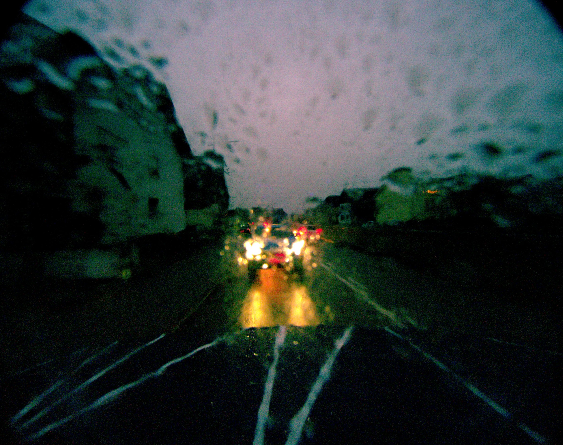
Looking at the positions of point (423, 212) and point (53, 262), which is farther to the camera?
point (423, 212)

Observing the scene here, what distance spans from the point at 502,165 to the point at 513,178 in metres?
1.93

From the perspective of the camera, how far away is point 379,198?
132 feet

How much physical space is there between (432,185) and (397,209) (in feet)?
20.5

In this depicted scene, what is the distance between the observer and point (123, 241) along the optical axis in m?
8.67

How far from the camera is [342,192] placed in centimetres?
5580

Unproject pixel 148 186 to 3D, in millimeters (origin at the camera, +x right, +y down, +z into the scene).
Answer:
(-8293, -2239, 12705)

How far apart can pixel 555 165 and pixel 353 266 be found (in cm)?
1357

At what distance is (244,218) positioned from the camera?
150ft

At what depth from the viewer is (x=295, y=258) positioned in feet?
20.0

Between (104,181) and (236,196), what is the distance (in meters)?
45.1

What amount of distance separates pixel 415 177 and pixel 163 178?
125 ft

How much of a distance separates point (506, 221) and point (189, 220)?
1408 inches

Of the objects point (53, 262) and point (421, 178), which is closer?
point (53, 262)

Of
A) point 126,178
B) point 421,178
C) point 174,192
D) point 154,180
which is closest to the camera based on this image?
point 126,178

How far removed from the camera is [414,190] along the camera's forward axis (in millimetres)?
32225

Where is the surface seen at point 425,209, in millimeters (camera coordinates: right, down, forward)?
(22858, -2075, 31392)

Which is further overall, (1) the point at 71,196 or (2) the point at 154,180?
(2) the point at 154,180

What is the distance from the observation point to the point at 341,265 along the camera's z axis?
25.3 ft

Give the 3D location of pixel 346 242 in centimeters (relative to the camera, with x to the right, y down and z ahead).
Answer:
(483, 150, 1464)

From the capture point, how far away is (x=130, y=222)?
1114 cm

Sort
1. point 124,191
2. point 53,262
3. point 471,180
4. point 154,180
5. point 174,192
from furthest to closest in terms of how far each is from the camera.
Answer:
point 471,180, point 174,192, point 154,180, point 124,191, point 53,262

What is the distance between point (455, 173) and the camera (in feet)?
96.6
